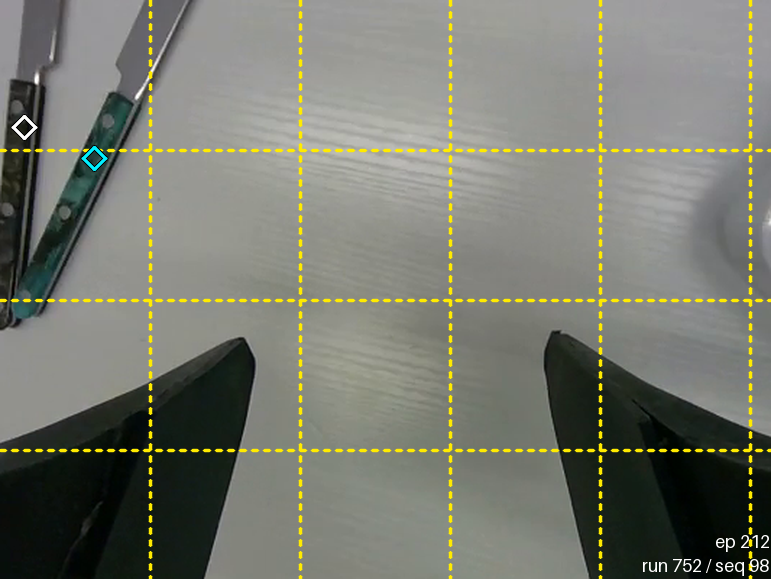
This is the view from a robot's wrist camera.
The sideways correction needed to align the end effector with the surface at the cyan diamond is 13.4 cm left.
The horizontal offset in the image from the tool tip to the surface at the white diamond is 16.9 cm left.
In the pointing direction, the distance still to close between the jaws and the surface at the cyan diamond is 11.5 cm.
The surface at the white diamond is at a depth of 25.0 cm.
